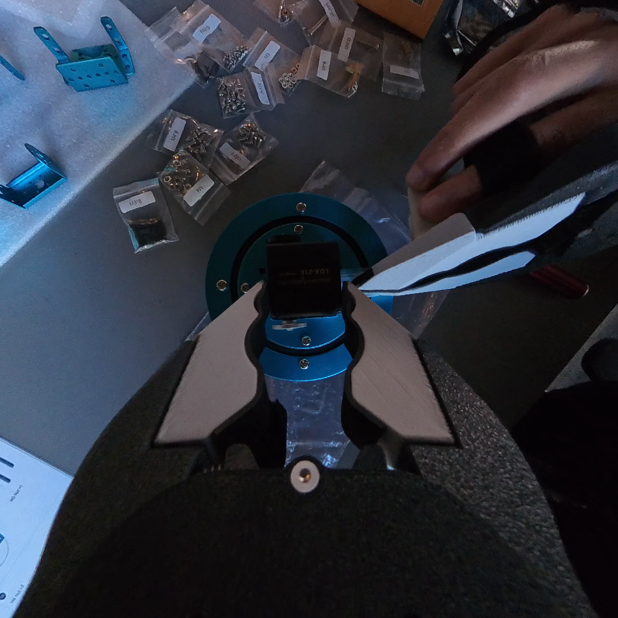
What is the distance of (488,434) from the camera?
2.50 inches

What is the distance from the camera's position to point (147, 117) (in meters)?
0.231

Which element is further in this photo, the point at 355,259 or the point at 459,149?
the point at 355,259

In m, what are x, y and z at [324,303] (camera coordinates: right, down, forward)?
(0.009, -0.003, 0.139)

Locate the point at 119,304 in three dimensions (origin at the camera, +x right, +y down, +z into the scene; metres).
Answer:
(-0.164, -0.004, 0.225)

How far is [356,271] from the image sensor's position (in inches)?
6.59

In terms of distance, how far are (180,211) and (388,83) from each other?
23.3 centimetres

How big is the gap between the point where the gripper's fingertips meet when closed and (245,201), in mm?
133

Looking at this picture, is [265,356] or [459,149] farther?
[265,356]

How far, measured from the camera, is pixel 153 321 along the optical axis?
0.227m

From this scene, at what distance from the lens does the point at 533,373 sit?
0.257 meters

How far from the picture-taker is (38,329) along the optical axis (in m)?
0.219

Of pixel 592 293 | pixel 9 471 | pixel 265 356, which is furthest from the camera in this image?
pixel 592 293

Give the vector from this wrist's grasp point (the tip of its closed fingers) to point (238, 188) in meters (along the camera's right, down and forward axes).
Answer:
(-0.065, -0.096, 0.085)

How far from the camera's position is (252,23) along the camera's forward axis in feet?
0.803

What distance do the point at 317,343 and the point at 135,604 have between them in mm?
131

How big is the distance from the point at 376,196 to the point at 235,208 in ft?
0.435

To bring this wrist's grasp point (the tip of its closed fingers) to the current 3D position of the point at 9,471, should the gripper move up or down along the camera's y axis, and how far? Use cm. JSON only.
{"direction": "down", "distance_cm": 14.7}

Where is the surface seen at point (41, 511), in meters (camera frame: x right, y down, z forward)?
(-0.219, 0.166, 0.213)

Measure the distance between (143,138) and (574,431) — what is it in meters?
0.516

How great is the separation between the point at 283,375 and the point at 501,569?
0.428 ft

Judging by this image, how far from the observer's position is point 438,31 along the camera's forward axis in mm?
261

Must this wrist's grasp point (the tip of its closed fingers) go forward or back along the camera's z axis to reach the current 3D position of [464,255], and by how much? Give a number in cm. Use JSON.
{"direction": "back", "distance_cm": 2.6}

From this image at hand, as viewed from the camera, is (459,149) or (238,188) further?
(238,188)

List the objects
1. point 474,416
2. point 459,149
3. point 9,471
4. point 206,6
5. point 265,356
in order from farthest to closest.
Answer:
point 206,6 → point 9,471 → point 265,356 → point 459,149 → point 474,416

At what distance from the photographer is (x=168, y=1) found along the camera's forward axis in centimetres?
23.8

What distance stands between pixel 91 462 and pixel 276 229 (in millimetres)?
140
